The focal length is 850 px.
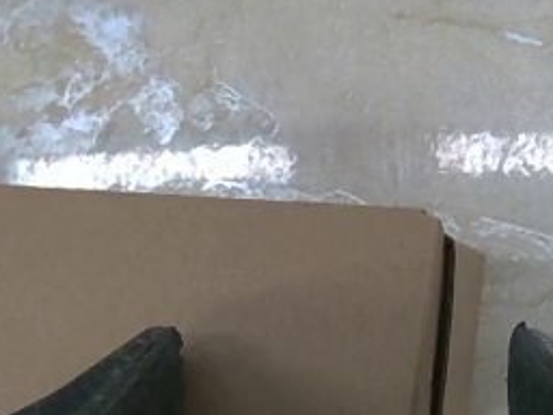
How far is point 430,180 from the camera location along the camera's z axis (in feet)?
0.820

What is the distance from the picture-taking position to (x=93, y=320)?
16.6 cm

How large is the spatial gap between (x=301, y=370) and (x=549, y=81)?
13.4 centimetres

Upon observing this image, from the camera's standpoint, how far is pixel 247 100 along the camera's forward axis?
0.881 feet

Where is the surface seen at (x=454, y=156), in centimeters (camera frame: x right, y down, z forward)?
(5.3, -1.5, 24.8)

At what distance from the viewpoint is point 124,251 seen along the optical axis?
0.170 meters

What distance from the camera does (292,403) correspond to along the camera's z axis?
150mm

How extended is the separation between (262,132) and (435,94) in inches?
2.14

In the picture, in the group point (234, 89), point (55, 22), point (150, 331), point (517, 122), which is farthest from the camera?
point (55, 22)

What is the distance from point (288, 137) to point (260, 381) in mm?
123

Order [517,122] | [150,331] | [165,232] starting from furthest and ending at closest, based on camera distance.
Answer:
[517,122]
[165,232]
[150,331]

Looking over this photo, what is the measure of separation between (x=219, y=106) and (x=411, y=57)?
6.2 cm

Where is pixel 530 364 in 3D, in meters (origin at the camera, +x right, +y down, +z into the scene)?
(0.041, 0.025, 0.132)

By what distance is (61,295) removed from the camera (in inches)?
6.71

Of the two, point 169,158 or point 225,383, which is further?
point 169,158

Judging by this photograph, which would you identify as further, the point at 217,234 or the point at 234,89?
the point at 234,89

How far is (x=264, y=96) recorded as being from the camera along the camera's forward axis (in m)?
0.267

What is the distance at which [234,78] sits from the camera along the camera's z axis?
10.65 inches

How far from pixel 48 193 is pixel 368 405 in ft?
0.264

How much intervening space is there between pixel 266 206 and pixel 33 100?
0.499ft

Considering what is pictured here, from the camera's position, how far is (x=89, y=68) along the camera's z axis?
0.286 m

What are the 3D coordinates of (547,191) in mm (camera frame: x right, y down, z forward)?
(78, -5, 240)

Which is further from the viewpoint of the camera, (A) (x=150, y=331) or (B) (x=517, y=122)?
(B) (x=517, y=122)
